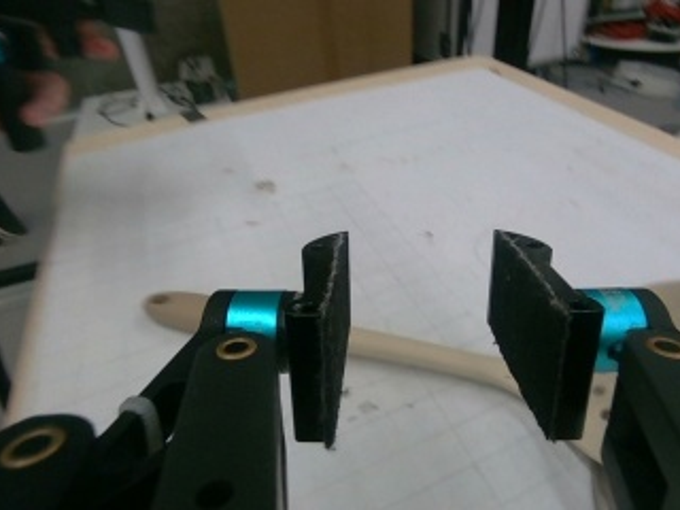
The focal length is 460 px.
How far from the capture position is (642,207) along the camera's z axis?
1.086 ft

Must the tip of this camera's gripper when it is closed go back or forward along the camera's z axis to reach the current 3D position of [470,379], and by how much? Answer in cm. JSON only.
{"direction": "forward", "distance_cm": 12.0}

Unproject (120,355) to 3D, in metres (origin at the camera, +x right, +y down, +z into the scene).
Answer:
(-0.125, 0.058, 0.273)

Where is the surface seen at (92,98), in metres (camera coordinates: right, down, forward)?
(-1.206, -0.765, 2.341)

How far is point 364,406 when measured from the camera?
0.746ft

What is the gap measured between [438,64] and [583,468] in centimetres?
59.5

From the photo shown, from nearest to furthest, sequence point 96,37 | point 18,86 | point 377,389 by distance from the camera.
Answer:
point 377,389 < point 18,86 < point 96,37

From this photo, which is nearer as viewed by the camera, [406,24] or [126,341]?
[126,341]

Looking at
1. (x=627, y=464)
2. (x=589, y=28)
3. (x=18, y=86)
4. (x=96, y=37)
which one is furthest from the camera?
(x=589, y=28)

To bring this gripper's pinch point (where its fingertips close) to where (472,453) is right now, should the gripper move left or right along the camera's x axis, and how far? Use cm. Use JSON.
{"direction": "right", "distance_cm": 4.2}

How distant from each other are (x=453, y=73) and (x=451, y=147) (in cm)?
21.7

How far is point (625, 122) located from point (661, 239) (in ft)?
0.654

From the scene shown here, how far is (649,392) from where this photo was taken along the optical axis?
0.055 meters

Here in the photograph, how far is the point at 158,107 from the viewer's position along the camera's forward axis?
2.087 meters

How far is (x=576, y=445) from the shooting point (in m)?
0.198

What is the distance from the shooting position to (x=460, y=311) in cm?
26.9

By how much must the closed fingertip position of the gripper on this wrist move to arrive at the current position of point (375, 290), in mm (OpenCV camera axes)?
(5, 16, 180)

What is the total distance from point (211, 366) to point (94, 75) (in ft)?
8.838

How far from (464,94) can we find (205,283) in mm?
386

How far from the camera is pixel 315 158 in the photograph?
17.45 inches

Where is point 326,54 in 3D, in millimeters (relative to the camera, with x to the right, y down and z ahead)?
(-53, -814, 1876)

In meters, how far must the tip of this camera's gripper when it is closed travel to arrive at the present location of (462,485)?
0.127

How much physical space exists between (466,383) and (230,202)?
0.250 meters

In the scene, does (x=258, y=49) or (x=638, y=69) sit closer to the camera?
(x=258, y=49)

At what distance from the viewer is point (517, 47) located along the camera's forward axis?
1.307 metres

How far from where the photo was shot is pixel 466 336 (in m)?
0.254
